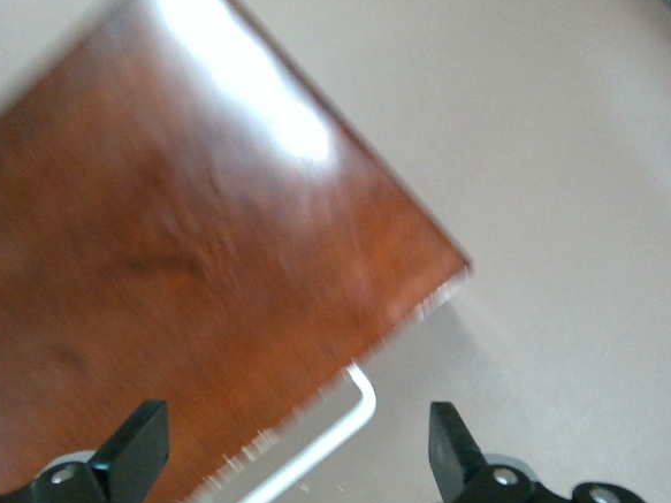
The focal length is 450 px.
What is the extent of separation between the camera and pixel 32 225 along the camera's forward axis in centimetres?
25.8

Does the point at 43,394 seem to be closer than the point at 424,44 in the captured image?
Yes

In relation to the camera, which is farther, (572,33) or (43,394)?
(572,33)

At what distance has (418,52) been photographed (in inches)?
18.13

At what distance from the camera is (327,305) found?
0.239 m

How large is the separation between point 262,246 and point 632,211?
379 mm

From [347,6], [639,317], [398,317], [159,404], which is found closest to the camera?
[159,404]

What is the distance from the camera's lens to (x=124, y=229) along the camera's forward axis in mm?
252

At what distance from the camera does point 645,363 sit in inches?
16.66

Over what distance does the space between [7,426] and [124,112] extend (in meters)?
0.195

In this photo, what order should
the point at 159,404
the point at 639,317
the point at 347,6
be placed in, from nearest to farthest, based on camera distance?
1. the point at 159,404
2. the point at 639,317
3. the point at 347,6

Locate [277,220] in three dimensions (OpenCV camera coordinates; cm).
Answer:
(-3.2, -1.7, 24.4)

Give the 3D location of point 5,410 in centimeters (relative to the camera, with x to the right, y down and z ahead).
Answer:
(-19.2, 9.2, 25.2)

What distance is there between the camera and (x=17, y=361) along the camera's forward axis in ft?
0.831

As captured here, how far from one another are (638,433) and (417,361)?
0.214m

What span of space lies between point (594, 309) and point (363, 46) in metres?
0.349

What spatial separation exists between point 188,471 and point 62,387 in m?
0.087

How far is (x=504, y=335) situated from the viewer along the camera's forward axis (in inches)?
17.13

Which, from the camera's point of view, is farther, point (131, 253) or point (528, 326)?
point (528, 326)

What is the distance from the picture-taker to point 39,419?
250 mm

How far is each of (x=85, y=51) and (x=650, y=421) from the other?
54.8 cm

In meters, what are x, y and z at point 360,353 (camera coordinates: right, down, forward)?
(0.013, 0.054, 0.236)

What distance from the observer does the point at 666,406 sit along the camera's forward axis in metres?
0.419
